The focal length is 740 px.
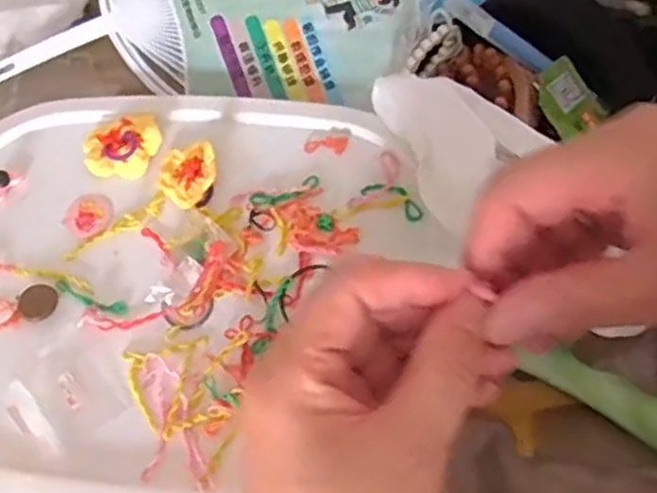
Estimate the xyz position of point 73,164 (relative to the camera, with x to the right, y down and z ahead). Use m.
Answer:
(-0.157, -0.051, 0.448)

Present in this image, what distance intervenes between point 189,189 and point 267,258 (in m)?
0.063

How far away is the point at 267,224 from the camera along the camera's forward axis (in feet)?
1.384

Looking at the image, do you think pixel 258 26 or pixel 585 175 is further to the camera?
pixel 258 26

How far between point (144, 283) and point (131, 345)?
0.037 m

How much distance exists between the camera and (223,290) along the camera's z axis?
40.4 centimetres

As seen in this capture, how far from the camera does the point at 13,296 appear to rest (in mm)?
403

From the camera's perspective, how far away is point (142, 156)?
43.7cm

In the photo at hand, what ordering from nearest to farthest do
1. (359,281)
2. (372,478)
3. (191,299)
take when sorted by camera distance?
(372,478) < (359,281) < (191,299)

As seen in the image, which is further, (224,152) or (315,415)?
(224,152)

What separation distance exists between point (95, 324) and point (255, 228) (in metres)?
0.101

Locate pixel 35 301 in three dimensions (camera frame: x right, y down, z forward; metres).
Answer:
(-0.160, 0.030, 0.401)

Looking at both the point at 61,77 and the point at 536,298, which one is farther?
the point at 61,77

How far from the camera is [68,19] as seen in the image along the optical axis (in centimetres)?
52.4

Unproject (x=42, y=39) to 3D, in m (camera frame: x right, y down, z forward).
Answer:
(-0.206, -0.148, 0.516)

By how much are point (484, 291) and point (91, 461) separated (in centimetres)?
22.2

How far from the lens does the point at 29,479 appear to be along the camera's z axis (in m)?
0.359

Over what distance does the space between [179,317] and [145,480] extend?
0.274 ft

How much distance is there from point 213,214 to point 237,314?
6.5cm

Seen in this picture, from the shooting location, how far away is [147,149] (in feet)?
1.436

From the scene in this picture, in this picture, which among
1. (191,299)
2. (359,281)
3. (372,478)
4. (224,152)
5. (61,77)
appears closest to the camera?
(372,478)

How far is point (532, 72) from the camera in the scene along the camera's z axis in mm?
452

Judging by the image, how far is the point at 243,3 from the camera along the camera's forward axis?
47.4 cm
